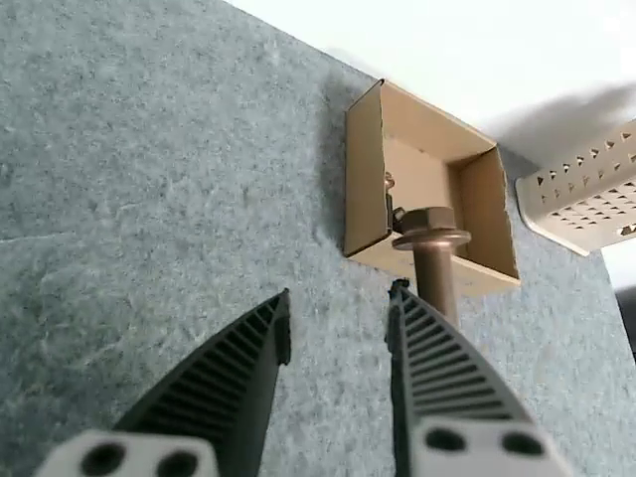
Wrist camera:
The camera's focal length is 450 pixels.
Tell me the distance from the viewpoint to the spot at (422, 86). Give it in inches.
19.5
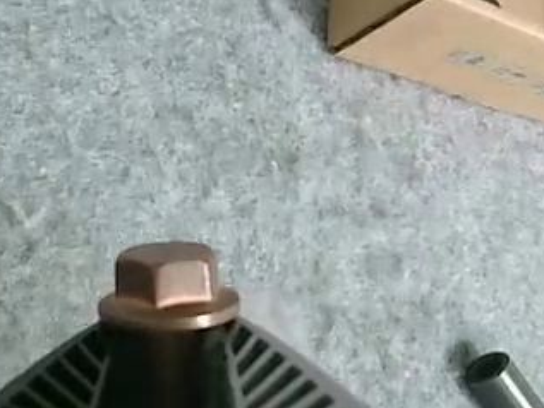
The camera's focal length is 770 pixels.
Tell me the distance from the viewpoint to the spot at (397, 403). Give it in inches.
10.7
